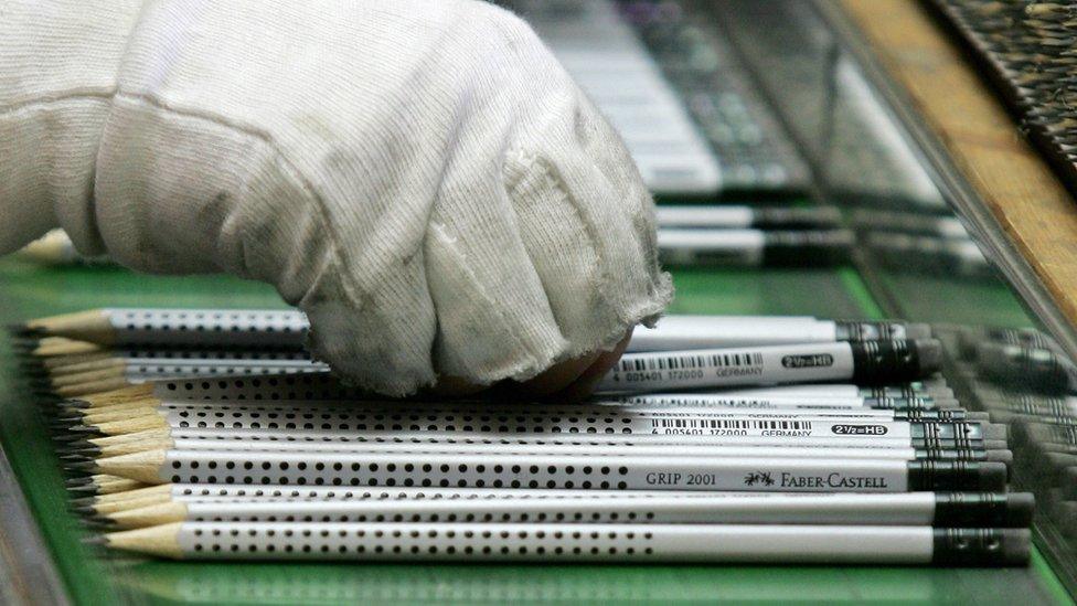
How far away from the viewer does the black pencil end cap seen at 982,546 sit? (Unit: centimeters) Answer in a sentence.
Looking through the camera, the black pencil end cap seen at 982,546 is about 46.2 cm away.
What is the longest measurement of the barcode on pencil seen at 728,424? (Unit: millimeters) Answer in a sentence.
A ruler laid along the barcode on pencil seen at 728,424 would read about 33 mm.
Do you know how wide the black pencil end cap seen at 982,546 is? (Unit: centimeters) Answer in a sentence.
The black pencil end cap seen at 982,546 measures 0.7 cm across.
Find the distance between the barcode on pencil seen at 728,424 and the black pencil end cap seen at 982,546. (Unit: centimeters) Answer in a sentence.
The estimated distance from the black pencil end cap seen at 982,546 to the barcode on pencil seen at 728,424 is 5.9 cm.
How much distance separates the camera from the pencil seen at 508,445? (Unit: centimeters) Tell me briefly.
The depth of the pencil seen at 508,445 is 47.6 cm.
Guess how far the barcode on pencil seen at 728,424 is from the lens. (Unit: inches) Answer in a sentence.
The camera is separated from the barcode on pencil seen at 728,424 by 19.2 in.
